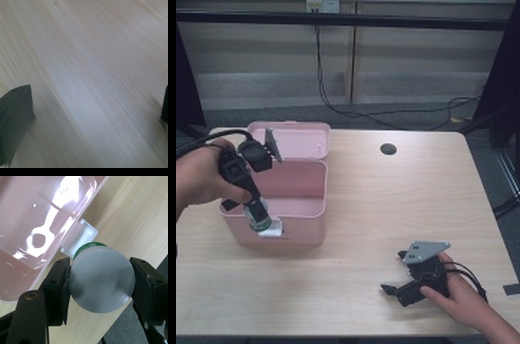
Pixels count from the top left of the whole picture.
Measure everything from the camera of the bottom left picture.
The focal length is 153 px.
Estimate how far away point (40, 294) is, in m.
0.069
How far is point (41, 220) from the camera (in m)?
0.279
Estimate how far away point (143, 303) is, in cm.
8.2
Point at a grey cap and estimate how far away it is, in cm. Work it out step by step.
Location: (101, 277)
Edges: (70, 270), (134, 287)
Span in pixels = √((134 - 70)² + (287 - 270)²) = 66 px
Real span ≈ 4.0 cm
Distance = focal length · real span / span in pixels = 153 · 4.0 / 66 = 9.3 cm
